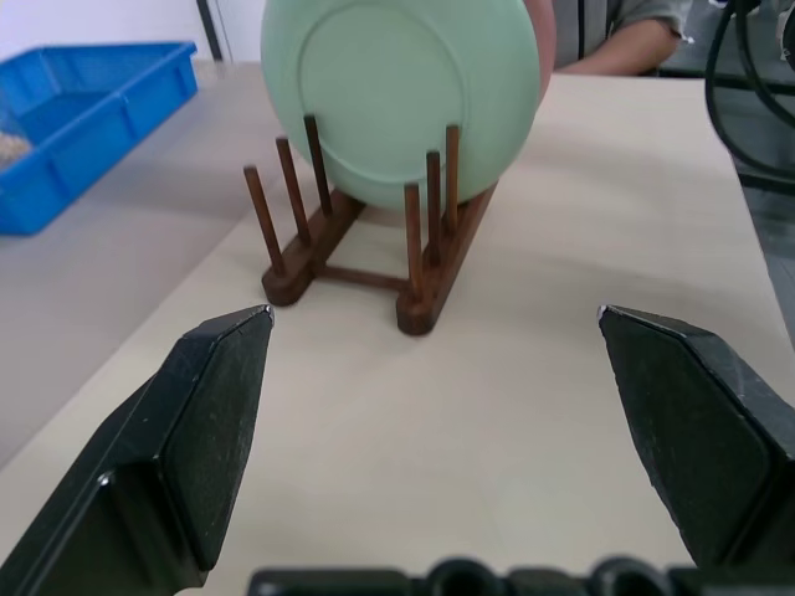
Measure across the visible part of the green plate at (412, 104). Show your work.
Real size ≈ 17.2 cm
Opposite edges: (273, 104), (537, 104)
Apparent size = 537 - 273 = 264 px
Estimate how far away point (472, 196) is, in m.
0.345
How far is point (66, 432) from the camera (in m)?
0.252
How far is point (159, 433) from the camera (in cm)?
6.1
